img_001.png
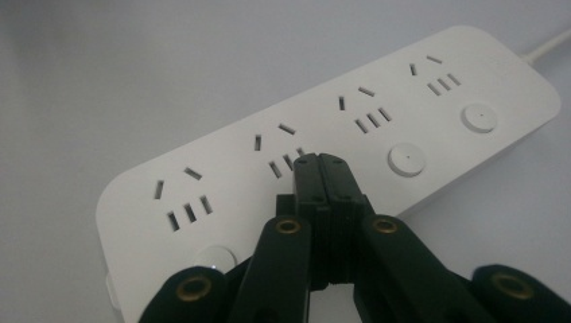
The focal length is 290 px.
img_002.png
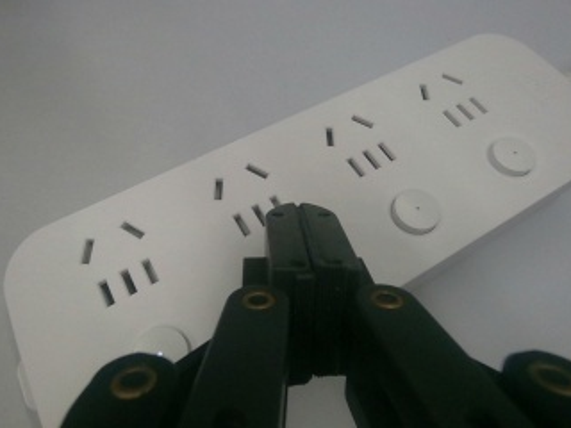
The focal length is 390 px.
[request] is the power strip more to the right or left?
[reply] Right.
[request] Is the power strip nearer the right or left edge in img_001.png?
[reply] Right.
